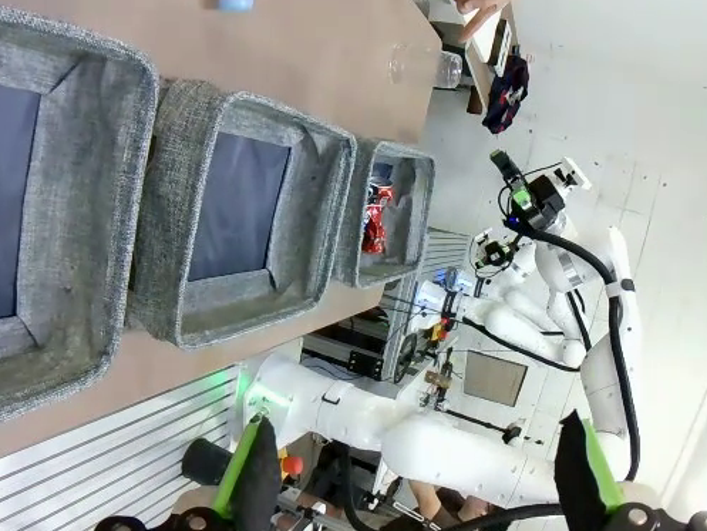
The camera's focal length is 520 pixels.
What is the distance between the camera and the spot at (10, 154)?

~0.29 m

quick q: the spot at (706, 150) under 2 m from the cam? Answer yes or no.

No

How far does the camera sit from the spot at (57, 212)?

~0.34 m

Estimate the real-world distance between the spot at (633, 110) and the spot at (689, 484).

~2.93 m

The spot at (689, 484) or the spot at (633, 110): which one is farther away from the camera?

The spot at (633, 110)

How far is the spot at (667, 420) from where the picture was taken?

~3.38 m

